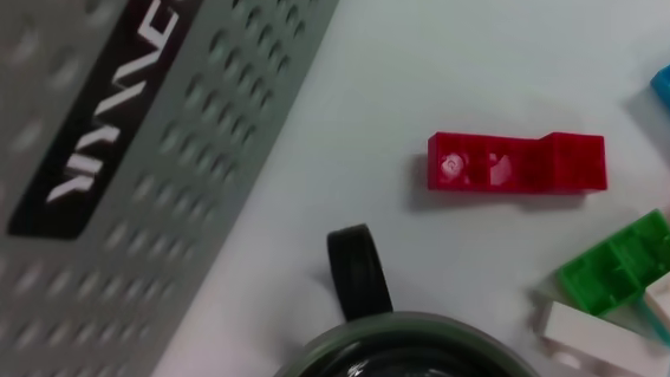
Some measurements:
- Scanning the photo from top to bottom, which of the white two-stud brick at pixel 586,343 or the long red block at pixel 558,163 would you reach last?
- the white two-stud brick
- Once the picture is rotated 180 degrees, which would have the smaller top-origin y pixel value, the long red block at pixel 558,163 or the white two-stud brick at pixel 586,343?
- the white two-stud brick
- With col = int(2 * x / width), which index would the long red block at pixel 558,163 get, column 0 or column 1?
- column 1
